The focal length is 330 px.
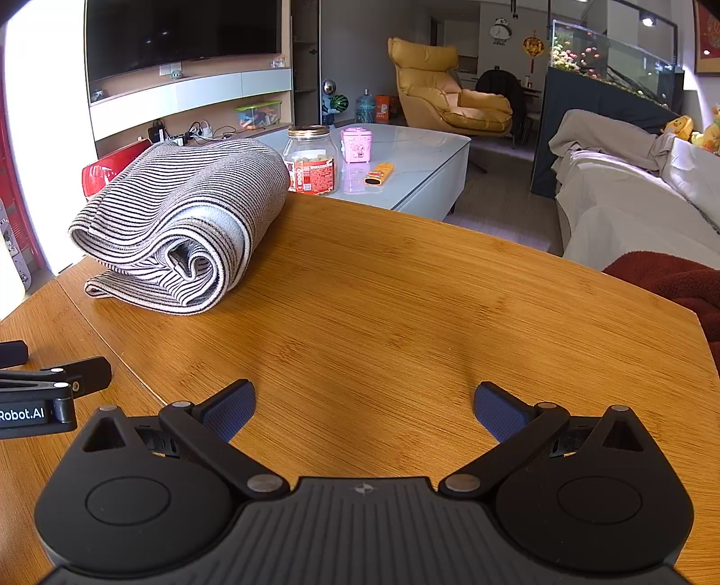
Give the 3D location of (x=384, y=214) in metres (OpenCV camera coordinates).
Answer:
(0.021, -0.090, 0.319)

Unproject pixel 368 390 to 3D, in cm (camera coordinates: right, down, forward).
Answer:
(0.2, 4.1, 16.0)

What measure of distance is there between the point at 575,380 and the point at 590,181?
107.3 centimetres

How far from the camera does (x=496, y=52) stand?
407.5cm

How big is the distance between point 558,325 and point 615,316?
63mm

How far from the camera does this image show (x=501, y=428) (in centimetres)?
10.4

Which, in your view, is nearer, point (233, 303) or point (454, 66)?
point (233, 303)

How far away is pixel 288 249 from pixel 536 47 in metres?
6.035

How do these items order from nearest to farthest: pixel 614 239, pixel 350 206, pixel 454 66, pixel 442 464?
1. pixel 442 464
2. pixel 350 206
3. pixel 614 239
4. pixel 454 66

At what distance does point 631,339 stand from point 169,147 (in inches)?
16.35

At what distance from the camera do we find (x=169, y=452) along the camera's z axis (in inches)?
2.96

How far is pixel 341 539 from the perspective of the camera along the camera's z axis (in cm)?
4.3

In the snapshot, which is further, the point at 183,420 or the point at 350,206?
the point at 350,206

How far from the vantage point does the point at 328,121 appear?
9.853ft

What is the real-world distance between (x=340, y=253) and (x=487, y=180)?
7.108ft

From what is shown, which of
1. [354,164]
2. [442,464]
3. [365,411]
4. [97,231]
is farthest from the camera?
[354,164]

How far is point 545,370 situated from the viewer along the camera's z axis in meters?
0.167

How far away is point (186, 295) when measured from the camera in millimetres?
191

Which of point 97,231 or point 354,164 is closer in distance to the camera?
point 97,231

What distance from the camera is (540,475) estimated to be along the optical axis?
0.171 ft

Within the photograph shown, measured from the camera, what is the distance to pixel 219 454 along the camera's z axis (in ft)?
0.211

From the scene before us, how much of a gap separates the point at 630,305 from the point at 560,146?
179.1cm

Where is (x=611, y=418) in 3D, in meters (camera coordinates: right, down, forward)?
(0.068, 0.031, 0.070)
